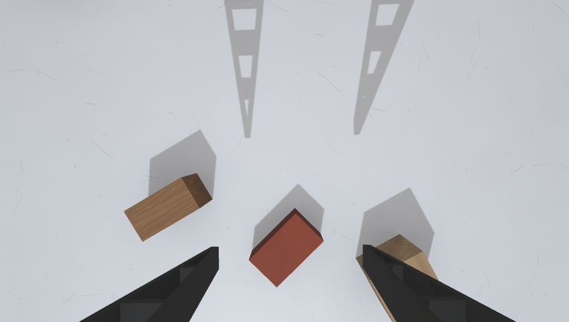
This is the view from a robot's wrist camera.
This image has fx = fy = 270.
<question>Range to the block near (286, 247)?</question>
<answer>7.5 inches</answer>
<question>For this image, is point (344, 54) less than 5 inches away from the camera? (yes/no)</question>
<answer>no</answer>
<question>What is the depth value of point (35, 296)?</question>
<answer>8.3 inches</answer>
